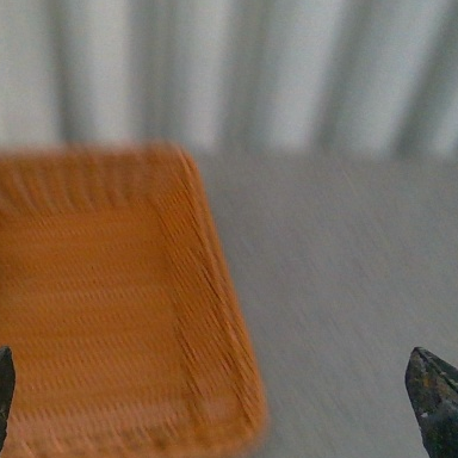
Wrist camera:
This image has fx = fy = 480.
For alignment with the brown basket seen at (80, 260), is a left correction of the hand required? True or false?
true
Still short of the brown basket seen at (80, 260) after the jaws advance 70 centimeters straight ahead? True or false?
false
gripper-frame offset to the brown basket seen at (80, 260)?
9.5 centimeters to the left; 19.1 centimeters down; 35.5 centimeters forward
